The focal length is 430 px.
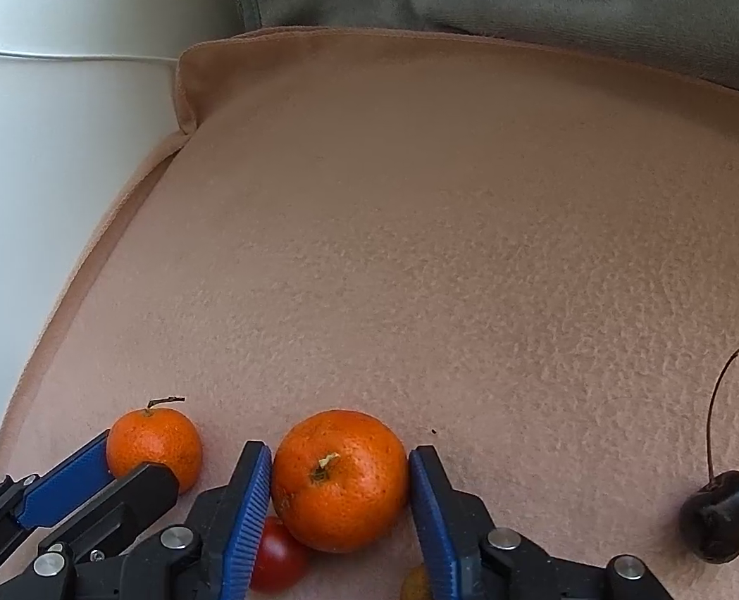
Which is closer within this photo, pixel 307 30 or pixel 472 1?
pixel 472 1

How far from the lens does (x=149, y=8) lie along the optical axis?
20.8cm

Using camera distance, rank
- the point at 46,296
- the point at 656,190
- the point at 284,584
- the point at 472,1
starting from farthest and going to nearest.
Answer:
1. the point at 46,296
2. the point at 472,1
3. the point at 656,190
4. the point at 284,584

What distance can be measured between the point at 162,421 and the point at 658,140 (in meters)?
0.224

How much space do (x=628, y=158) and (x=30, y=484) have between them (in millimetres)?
270

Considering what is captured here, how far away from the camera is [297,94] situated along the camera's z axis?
23.4cm

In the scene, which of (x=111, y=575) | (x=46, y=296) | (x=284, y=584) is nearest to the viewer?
(x=111, y=575)

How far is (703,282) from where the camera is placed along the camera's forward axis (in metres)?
0.116

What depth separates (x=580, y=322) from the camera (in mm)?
127

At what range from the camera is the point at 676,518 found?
0.294 feet

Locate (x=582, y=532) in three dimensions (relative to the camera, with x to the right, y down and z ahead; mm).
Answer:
(62, 62, 98)

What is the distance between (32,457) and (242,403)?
0.501 ft

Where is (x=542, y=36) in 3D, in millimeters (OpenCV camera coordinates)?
(85, -128, 170)

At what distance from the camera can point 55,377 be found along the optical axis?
202 millimetres

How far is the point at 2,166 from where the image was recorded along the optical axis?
0.554 ft

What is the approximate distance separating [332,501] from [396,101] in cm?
18.4

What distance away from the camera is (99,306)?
0.215 m

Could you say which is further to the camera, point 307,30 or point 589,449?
point 307,30

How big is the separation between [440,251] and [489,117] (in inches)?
2.90

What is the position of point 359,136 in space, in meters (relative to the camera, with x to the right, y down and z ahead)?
(-0.004, -0.079, 0.200)

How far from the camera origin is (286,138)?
220 mm

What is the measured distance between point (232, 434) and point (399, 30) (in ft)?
0.718

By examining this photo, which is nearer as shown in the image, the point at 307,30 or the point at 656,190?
the point at 656,190
